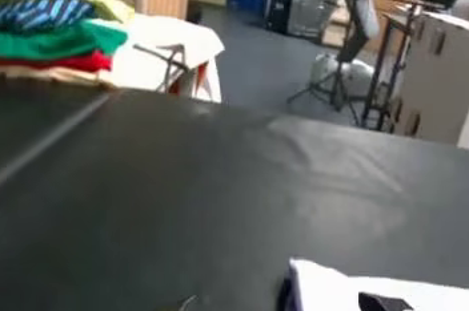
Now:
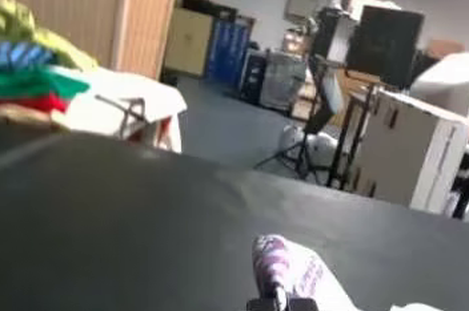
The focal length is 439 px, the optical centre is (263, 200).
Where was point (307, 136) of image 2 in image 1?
[341, 65]
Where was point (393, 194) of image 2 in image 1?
[440, 128]
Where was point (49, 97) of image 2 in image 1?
[94, 55]
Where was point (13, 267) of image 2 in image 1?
[100, 249]
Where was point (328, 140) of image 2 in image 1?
[363, 67]
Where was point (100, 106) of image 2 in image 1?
[141, 58]
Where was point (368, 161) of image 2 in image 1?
[411, 91]
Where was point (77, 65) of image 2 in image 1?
[116, 16]
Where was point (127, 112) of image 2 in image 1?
[169, 61]
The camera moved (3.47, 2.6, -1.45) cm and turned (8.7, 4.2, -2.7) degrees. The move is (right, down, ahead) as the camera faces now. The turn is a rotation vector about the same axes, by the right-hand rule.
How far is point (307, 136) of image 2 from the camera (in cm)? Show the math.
In image 1: (341, 65)
Lens distortion: small
With the camera's turn undone = (341, 65) rotated by (-8.7, -4.2, 2.7) degrees = (311, 139)
Shift in x = 311 − 307 = 4 px, too small to triangulate
Depth by eye ≈ 386.6 cm
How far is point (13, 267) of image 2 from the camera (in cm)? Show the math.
In image 1: (100, 249)
Lens distortion: small
With the camera's turn undone = (100, 249) rotated by (-8.7, -4.2, 2.7) degrees = (53, 312)
Shift in y = 312 − 267 = 45 px
Pixels from centre = 312 − 200 = 112 px
Depth = (focal length × move down − pixels from centre × move ahead) / shift = (439 × 2.6 − 112 × (-1.45)) / 45 = (1141.4 − (-162.4)) / 45 = 1303.8 / 45 = 29.0 cm
